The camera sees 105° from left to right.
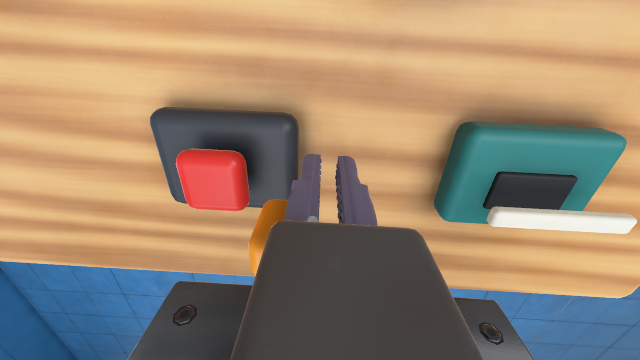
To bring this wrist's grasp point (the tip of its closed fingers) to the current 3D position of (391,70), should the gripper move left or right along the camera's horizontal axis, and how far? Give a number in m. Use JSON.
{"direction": "right", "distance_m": 0.050}

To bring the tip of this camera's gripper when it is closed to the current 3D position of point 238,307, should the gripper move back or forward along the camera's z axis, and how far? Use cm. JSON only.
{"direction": "back", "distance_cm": 11.2}

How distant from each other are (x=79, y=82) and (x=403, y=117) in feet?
0.892

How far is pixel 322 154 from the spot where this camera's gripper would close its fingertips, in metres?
0.063

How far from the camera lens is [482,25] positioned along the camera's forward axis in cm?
17.6

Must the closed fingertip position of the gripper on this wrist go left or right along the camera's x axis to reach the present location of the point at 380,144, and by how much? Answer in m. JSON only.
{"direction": "right", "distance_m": 0.048}

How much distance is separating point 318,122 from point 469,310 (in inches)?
7.05

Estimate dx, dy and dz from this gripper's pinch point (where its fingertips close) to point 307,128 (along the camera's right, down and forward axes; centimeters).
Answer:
(-1.7, -3.6, 4.9)

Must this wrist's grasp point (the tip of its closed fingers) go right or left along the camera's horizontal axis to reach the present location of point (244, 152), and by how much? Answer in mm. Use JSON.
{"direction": "left", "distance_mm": 67}

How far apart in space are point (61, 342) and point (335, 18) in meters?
2.988

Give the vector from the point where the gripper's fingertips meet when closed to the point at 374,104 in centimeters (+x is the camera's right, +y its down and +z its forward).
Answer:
(3.9, -5.3, 3.7)

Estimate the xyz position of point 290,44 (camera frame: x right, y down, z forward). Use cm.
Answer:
(-2.2, -10.2, 18.7)

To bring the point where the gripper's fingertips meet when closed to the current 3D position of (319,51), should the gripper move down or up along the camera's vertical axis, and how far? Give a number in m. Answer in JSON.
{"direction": "up", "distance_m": 0.088}

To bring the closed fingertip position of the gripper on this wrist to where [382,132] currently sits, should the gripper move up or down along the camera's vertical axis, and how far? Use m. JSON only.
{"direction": "up", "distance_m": 0.032}

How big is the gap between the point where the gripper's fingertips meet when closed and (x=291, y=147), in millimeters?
46

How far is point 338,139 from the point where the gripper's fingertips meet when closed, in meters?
0.061

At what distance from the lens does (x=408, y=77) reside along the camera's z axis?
7.66 inches

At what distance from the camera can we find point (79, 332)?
1850 mm

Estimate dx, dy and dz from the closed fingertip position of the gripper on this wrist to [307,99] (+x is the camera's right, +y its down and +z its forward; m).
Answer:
(-0.016, -0.057, 0.037)

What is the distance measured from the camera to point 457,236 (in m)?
0.270
